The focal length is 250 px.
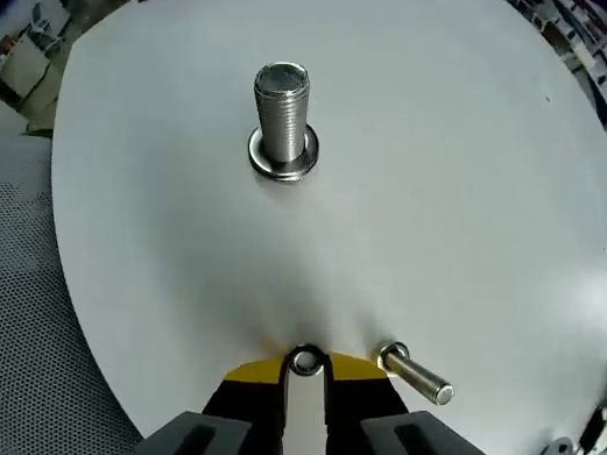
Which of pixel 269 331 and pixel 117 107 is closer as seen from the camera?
pixel 269 331

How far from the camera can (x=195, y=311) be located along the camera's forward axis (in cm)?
11.9

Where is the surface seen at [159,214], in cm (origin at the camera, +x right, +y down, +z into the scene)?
(-8.5, -0.9, 12.9)

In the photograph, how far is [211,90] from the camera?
0.484 feet

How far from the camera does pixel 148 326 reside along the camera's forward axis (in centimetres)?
11.5

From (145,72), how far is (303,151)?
173 millimetres

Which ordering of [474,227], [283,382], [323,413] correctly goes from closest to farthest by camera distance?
[283,382]
[323,413]
[474,227]

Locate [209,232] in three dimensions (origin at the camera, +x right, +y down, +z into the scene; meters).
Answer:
(-0.051, 0.002, 0.128)

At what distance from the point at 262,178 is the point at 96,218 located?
0.121m

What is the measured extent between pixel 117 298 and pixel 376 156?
18.4 centimetres

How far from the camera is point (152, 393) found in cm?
10.5

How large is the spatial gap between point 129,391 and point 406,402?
0.583 ft

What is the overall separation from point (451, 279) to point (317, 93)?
148mm

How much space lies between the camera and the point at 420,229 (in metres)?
0.136

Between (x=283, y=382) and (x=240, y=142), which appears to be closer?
(x=283, y=382)

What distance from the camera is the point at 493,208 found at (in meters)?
0.143

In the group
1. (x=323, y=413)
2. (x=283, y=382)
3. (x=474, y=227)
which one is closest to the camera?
(x=283, y=382)

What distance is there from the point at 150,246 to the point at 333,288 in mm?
108

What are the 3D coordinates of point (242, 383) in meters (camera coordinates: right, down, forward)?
(-0.022, 0.056, 0.074)

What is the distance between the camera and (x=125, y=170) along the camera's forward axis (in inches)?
5.25

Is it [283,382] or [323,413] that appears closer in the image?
[283,382]

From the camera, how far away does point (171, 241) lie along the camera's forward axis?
126mm

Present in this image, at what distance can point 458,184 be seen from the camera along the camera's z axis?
5.67 inches
